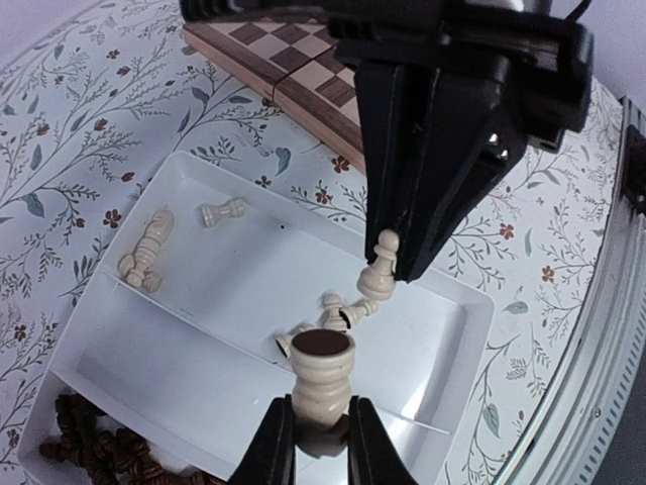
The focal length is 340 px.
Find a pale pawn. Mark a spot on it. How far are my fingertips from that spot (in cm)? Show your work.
Where the fingertips would meet: pixel (321, 411), depth ≈ 9.4 cm
Pale pawn: pixel (375, 283), depth ≈ 13.1 cm
Ahead = object depth - fingertip depth = 13.1 - 9.4 = 3.7 cm
Right of the fingertips ≈ 2.1 cm
Down from the fingertips ≈ -3.4 cm
Total distance = √(ahead² + right² + down²) = √(3.7² + 2.1² + (-3.4)²) = 5.4 cm
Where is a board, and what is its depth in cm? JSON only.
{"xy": [284, 60], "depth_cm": 29.3}
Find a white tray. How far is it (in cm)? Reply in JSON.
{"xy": [183, 363], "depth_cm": 21.6}
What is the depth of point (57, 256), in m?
0.23
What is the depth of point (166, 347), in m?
0.22
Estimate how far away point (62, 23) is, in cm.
32.1
